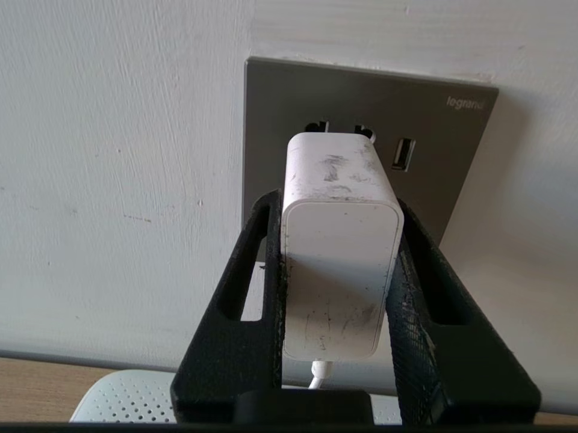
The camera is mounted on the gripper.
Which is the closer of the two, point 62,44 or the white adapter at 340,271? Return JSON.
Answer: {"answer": "white adapter at 340,271"}
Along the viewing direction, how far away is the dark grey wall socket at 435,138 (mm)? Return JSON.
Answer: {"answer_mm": 143}
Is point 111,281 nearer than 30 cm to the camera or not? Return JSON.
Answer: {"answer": true}
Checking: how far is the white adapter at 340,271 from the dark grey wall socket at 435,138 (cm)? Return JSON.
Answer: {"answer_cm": 7.3}
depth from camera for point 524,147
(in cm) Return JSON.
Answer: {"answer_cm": 15.3}
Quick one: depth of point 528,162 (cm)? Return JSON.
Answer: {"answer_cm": 15.7}
